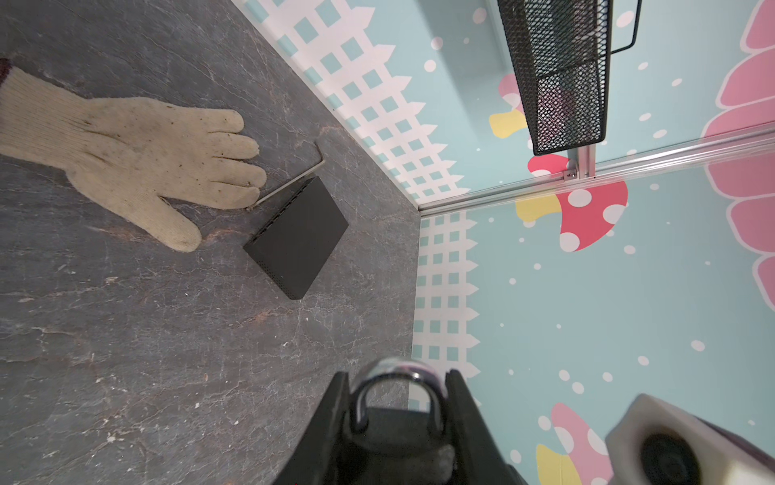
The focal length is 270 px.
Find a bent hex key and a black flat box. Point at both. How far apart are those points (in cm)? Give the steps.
Bent hex key: pixel (293, 181), depth ≈ 42.6 cm
Black flat box: pixel (297, 240), depth ≈ 39.3 cm
Offset across the image ≈ 8.8 cm
Depth offset = 42.6 − 39.3 = 3.3 cm
Total distance = √(offset across the image² + depth offset²) = √(8.8² + 3.3²) = 9.4 cm
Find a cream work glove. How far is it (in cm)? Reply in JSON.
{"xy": [125, 155], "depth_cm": 25.5}
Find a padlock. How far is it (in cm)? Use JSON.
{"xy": [396, 423], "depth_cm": 7.7}
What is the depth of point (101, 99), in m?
0.249
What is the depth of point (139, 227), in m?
0.265
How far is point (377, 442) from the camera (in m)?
0.070
